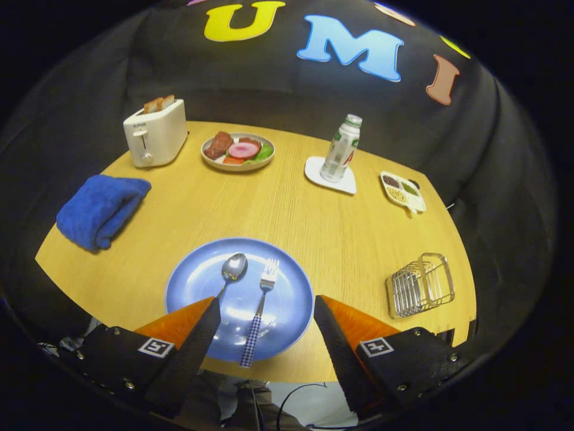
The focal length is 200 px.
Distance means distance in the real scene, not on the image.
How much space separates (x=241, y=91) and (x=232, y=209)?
1.799 ft

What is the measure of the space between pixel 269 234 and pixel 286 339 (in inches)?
8.22

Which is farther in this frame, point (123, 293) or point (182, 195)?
point (182, 195)

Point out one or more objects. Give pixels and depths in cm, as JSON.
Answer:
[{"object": "worktop", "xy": [302, 215], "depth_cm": 40.1}, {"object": "plate", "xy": [189, 281], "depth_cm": 24.8}]

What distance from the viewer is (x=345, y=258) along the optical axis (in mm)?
341

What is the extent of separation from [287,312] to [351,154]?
0.402 metres

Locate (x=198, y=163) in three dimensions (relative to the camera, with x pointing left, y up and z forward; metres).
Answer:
(0.239, 0.167, 0.480)

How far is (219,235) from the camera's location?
1.087ft

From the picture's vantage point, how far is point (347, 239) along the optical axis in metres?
0.374

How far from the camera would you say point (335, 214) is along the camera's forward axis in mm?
419

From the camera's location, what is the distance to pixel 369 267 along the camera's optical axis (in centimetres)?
33.6

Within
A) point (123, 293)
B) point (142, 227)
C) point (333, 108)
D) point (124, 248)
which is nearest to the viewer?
point (123, 293)

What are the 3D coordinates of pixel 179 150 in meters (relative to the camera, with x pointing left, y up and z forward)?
(0.319, 0.229, 0.496)

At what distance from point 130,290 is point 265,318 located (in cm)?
22.5

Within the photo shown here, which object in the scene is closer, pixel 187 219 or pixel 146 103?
pixel 187 219

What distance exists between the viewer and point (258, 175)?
477 millimetres

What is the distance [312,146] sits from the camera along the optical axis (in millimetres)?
644

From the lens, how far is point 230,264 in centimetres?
26.8
